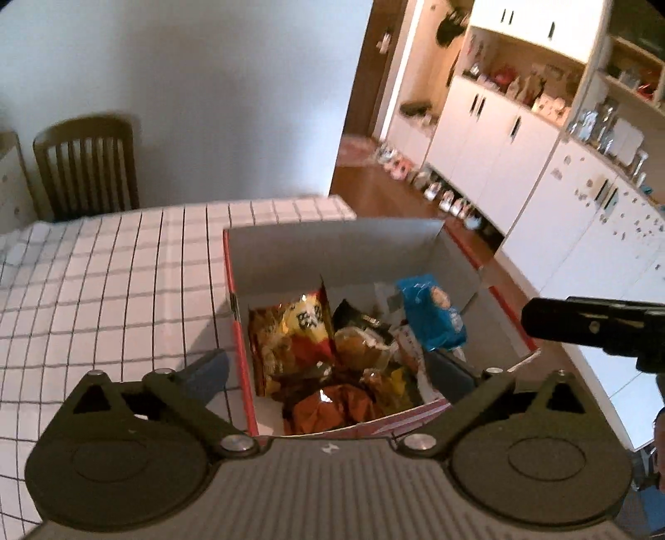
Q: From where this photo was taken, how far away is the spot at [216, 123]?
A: about 95.1 cm
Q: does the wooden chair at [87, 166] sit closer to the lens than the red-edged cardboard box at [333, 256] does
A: no
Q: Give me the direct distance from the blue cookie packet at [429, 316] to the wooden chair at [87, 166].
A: about 117.1 cm
